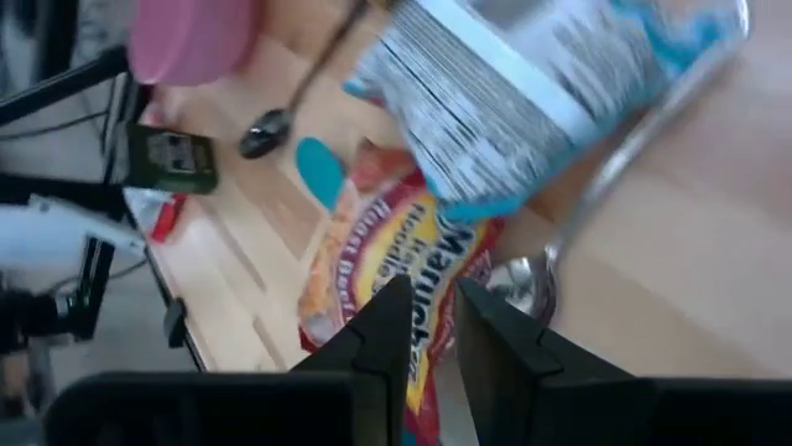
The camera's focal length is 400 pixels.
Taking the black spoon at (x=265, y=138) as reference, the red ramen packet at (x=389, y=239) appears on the right side in the photo.
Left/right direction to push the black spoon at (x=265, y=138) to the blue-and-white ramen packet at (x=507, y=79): right.
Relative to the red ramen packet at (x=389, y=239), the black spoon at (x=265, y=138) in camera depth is farther.
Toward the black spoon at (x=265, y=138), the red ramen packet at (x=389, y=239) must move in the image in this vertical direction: up.
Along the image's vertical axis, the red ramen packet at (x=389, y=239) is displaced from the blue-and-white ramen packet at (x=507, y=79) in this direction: down.
